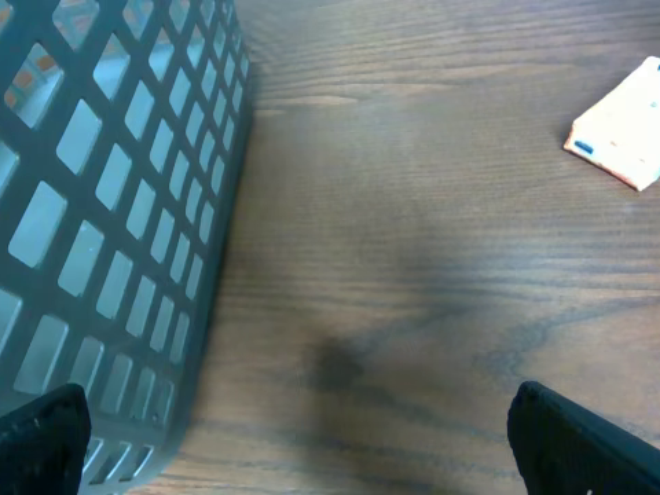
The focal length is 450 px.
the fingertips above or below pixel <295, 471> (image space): Above.
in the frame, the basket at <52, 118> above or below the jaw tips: Above.
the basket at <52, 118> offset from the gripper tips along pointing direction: 0.070m.
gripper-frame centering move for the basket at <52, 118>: 0.075m left / 0.048m up.
